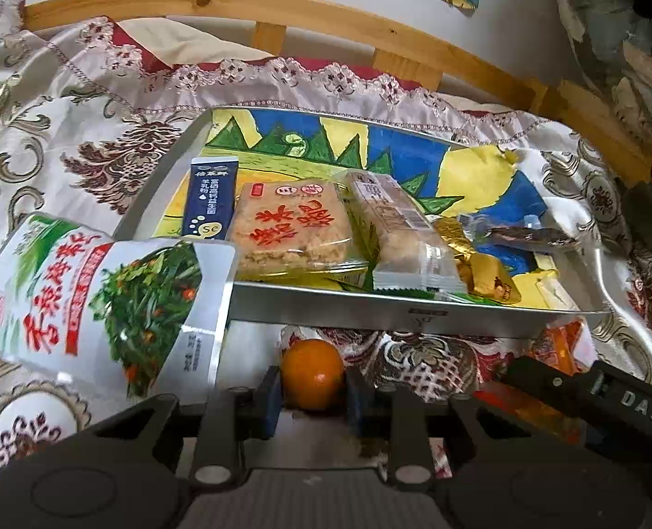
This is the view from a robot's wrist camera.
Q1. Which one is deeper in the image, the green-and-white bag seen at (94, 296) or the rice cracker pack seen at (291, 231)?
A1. I think the rice cracker pack.

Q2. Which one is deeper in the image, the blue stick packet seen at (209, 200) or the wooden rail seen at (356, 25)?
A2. I think the wooden rail.

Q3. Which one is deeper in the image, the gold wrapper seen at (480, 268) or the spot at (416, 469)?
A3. I think the gold wrapper seen at (480, 268).

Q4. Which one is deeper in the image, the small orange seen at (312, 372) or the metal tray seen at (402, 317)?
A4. I think the metal tray.

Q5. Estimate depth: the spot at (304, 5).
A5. Roughly 396 millimeters from the viewpoint.

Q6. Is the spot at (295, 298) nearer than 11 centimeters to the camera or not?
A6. No

